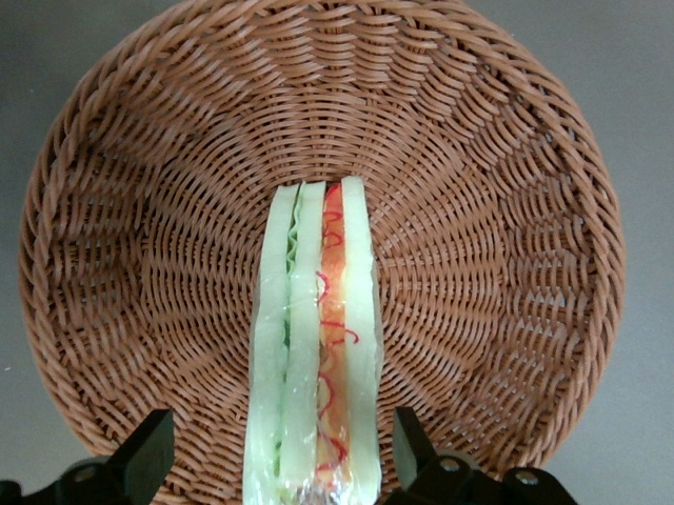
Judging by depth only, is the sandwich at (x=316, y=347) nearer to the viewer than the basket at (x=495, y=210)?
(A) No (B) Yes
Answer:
B
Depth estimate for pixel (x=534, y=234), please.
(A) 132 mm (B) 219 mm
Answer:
B
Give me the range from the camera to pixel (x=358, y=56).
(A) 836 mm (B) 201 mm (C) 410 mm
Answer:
B
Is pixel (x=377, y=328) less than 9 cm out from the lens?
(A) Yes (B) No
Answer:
B
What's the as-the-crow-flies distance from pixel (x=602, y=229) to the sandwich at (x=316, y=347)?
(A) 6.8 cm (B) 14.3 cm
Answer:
B
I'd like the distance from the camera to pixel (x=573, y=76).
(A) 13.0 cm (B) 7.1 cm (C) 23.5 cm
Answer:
C
